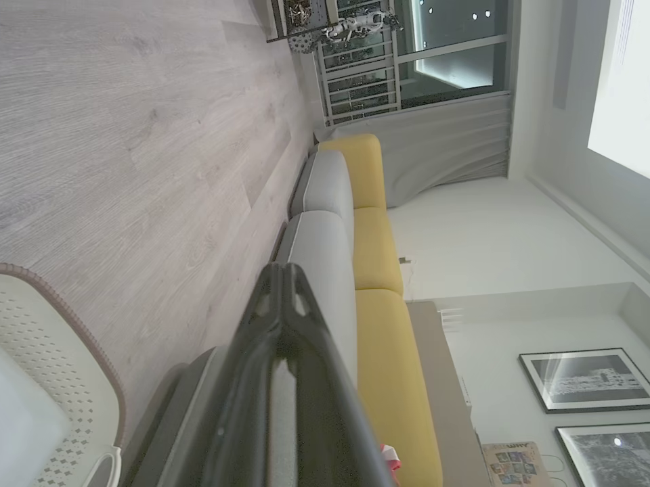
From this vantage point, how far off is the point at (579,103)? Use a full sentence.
The depth at the point at (579,103) is 3.11 m.

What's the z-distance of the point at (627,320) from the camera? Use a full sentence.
The camera is separated from the point at (627,320) by 2.47 m.

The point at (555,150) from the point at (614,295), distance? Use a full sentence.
The vector from the point at (555,150) to the point at (614,295) has a length of 1.69 m.

